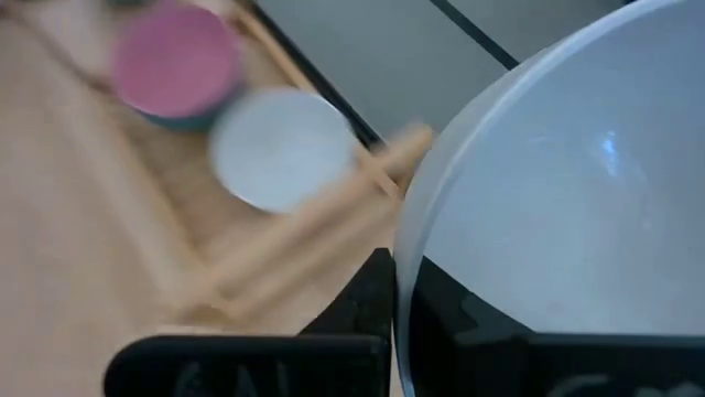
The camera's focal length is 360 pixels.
### Depth to the spot at 197,201, please. Reply in plain English.
The distance from the camera to the spot at 197,201 is 43.4 centimeters.

### Depth-wise, the spot at 53,49 or the spot at 488,255: which comes first? Reply in plain English.
The nearer to the camera, of the spot at 53,49 and the spot at 488,255, is the spot at 488,255.

### Please determine whether the spot at 659,239 is closer to the camera than the spot at 322,280.
Yes

